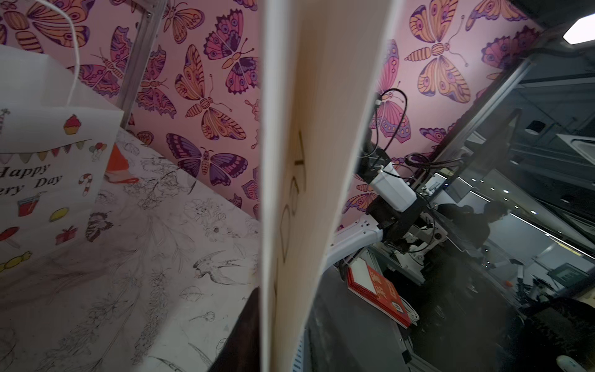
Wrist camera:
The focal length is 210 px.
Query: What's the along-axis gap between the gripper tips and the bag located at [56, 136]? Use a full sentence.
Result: Along the gripper's pointing direction, the bag located at [56, 136] lies ahead of the fingertips by 198 mm.
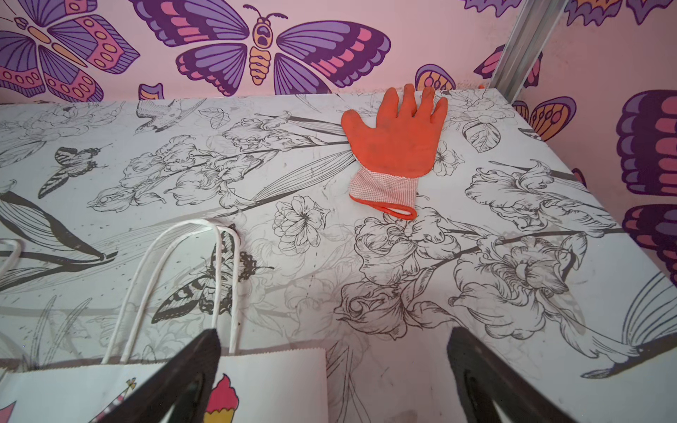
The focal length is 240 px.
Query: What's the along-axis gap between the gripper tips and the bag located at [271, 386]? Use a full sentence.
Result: Along the gripper's pointing direction, the bag located at [271, 386] lies ahead of the fingertips by 23 mm.
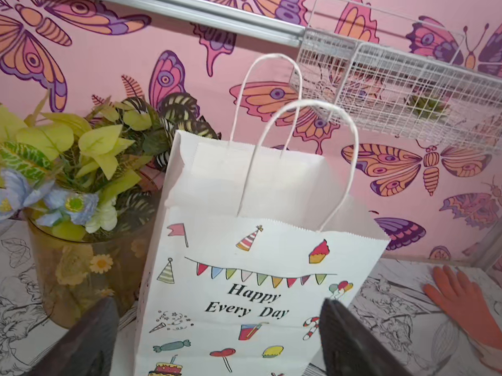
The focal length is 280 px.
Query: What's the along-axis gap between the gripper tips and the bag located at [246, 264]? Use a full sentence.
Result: Along the gripper's pointing direction, the bag located at [246, 264] lies ahead of the fingertips by 119 mm.
